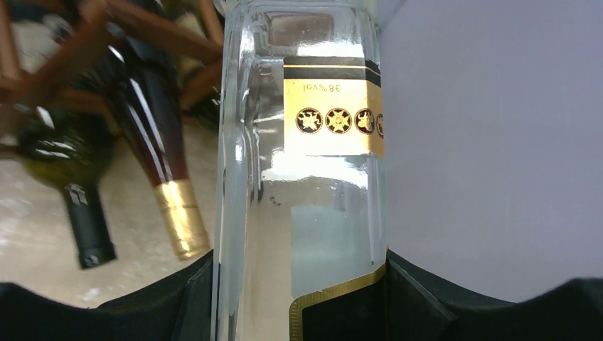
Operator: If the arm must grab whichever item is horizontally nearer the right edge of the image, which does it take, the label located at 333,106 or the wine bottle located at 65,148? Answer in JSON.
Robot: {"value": "the label"}
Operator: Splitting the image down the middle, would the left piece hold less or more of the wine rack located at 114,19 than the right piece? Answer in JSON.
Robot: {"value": "more"}
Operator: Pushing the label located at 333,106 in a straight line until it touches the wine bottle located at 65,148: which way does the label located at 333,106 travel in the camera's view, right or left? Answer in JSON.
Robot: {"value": "left"}
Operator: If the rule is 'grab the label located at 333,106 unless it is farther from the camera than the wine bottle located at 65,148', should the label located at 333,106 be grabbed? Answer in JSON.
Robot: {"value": "yes"}
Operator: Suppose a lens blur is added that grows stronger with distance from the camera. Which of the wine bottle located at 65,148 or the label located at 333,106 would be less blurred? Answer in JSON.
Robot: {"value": "the label"}
